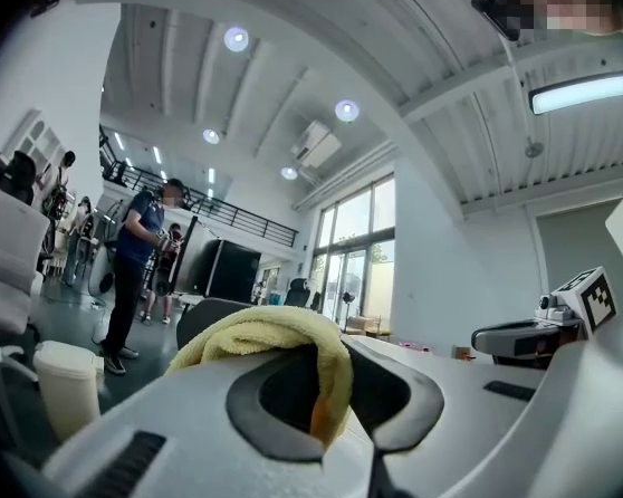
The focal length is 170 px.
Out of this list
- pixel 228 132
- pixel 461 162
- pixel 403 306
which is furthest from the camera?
pixel 228 132

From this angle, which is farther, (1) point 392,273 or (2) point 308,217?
(2) point 308,217

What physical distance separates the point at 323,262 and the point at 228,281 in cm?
425.8

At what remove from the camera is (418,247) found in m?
2.665

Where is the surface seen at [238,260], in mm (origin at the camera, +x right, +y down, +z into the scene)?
(-600, 94, 1335)

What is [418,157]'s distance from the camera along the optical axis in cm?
141.1

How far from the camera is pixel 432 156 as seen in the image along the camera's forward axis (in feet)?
4.603

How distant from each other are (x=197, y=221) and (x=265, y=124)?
5770 millimetres

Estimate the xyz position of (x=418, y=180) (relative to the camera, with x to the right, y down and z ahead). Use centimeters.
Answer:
(222.9, -148.3, 303.3)

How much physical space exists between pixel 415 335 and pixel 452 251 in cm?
145.3

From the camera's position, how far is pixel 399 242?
3.033m

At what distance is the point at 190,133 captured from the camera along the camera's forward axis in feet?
15.955

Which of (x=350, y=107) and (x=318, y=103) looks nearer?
(x=350, y=107)

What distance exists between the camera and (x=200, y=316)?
58.6 cm

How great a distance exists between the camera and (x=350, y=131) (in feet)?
14.087

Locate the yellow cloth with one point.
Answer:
(255, 331)

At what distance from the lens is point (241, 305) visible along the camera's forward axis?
0.663m

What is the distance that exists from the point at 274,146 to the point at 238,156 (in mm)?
1496
